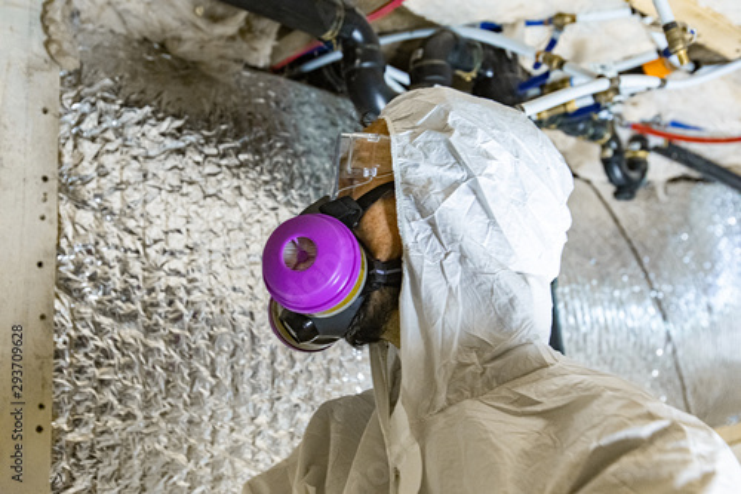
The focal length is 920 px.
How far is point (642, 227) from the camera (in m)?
1.60
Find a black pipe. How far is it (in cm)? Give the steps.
Location: (363, 66)
Edge pixels: (349, 8), (374, 119)
Size in the image = √((374 - 349)² + (119 - 8)²) = 114 px
Actual size ≈ 14.4 cm
Distance = focal length · actual size / size in the image = 920 · 14.4 / 114 = 116.2 cm
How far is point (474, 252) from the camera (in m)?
0.85
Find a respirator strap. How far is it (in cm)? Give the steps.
Location: (354, 206)
Edge pixels: (325, 214), (393, 189)
Size in the image = √((393 - 325)² + (214 - 189)²) = 72 px
Actual size ≈ 7.0 cm
Distance = focal length · actual size / size in the image = 920 · 7.0 / 72 = 89.4 cm
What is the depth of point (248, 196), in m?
1.17
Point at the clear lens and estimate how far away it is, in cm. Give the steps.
Location: (360, 160)
Edge pixels: (332, 190), (387, 135)
Size in the image = √((387 - 332)² + (190 - 135)²) = 78 px
Actual size ≈ 7.8 cm
Distance = focal length · actual size / size in the image = 920 · 7.8 / 78 = 92.0 cm
